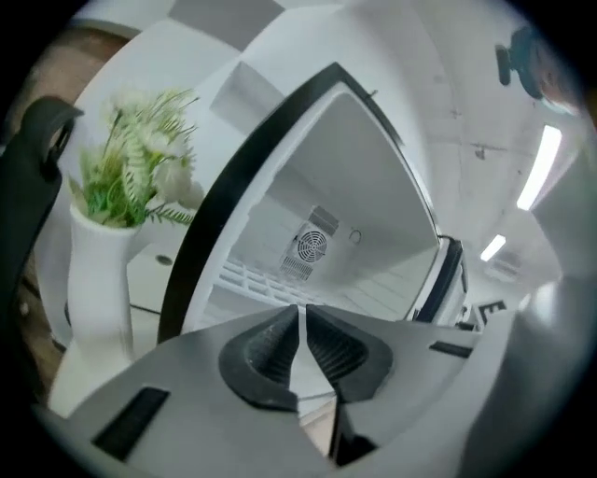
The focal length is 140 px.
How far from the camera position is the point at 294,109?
3.30 inches

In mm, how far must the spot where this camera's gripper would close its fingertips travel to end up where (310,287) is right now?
279

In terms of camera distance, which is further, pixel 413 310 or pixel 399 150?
pixel 413 310

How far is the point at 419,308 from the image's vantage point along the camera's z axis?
0.23 m

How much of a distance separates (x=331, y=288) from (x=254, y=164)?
1.324 ft

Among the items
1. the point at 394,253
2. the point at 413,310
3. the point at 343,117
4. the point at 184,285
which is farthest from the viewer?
the point at 394,253

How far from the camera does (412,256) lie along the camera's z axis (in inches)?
11.06

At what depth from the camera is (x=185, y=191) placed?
106 mm

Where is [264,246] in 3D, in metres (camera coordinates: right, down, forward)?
(-0.076, 0.022, 0.303)

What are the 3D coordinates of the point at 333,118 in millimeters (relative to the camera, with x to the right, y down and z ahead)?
(39, -135, 130)

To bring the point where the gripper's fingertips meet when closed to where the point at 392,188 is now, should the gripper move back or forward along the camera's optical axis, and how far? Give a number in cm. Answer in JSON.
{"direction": "forward", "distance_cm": 7.9}

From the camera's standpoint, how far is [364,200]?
10.34 inches

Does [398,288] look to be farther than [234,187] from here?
Yes

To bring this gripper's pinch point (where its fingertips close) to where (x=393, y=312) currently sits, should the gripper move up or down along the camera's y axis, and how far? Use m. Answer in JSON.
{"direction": "down", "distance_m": 0.116}

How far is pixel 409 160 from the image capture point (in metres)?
0.14

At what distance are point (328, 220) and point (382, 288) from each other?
8.56 inches

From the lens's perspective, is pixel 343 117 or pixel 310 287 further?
pixel 310 287

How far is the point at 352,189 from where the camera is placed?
0.25m

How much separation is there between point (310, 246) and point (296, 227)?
0.06 meters

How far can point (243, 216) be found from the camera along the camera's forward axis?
0.09 m

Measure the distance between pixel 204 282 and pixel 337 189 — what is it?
0.28 meters

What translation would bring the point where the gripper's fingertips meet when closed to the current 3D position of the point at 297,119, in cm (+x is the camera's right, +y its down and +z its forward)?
(-1.0, -14.0, -2.4)

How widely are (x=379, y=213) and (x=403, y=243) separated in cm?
11.9

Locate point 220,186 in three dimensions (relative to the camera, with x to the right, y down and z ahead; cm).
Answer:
(-4.9, -3.2, 7.9)

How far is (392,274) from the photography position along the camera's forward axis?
11.99 inches

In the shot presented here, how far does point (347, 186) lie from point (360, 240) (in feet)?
0.69

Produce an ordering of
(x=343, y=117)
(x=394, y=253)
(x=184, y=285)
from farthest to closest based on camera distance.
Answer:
(x=394, y=253), (x=343, y=117), (x=184, y=285)
